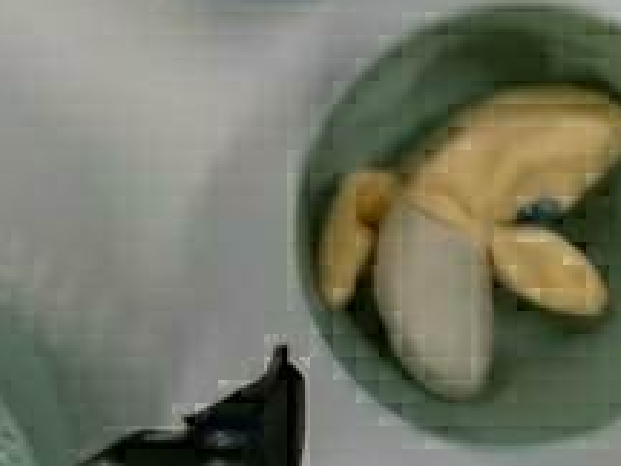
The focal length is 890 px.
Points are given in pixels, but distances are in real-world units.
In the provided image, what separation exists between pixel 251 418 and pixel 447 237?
0.146 m

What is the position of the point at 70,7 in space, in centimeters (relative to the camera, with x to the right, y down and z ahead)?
(-8.3, -7.9, 31.2)

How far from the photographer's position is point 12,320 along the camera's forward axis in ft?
0.985

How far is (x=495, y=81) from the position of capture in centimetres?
28.3

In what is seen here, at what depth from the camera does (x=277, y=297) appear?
299mm

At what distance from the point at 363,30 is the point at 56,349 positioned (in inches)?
5.90

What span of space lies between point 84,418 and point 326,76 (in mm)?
140

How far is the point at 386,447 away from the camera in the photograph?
0.298m

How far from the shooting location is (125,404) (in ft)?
0.969

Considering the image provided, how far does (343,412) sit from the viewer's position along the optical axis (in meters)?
0.300

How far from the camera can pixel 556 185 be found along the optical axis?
0.269 m

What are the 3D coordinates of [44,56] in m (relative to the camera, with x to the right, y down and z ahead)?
(-0.092, -0.061, 0.311)

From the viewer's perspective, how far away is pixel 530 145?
0.266 metres

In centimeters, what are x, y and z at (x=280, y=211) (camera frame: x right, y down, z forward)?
(-1.0, -0.7, 30.2)

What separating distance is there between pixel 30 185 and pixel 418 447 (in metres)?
0.159

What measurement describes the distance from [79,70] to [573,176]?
6.69 inches

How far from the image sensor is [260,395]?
5.49 inches

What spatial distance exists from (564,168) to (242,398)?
16.2 centimetres
